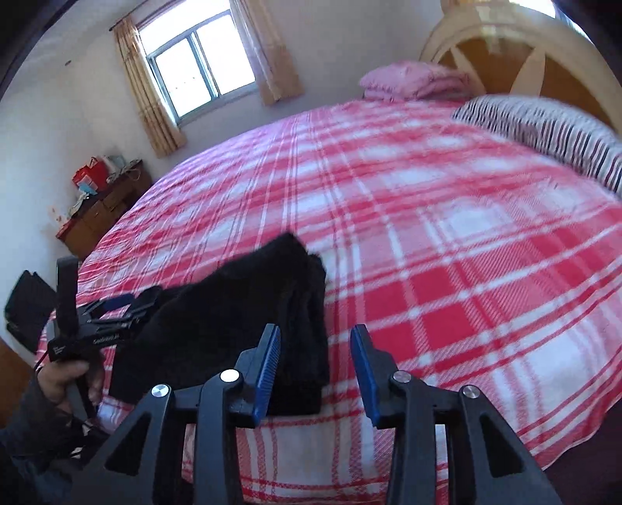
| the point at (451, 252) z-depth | 184 mm |
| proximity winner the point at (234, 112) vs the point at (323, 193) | the point at (323, 193) |
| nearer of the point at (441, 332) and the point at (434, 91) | the point at (441, 332) |
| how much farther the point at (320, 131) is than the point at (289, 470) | 635 mm |
